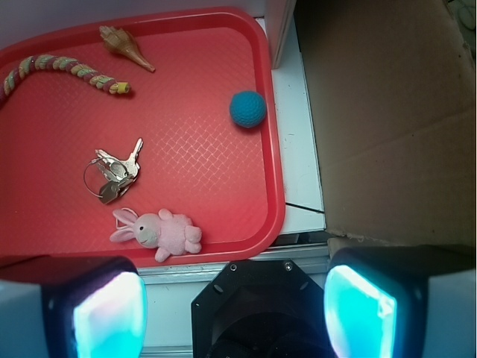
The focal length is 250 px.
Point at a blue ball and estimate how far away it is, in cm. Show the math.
Location: (247, 109)
Edges: (248, 90), (248, 128)
Size in pixels = 128 − 90 = 38 px
True size ≈ 4.2 cm
Depth = focal length × true size / size in pixels = 250 × 4.2 / 38 = 27.6 cm
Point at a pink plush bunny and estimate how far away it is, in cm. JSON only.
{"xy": [159, 233], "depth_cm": 26.3}
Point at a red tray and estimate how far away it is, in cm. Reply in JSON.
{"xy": [277, 186], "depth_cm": 27.9}
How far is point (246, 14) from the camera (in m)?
0.301
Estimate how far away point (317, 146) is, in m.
0.286
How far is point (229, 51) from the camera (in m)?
0.306
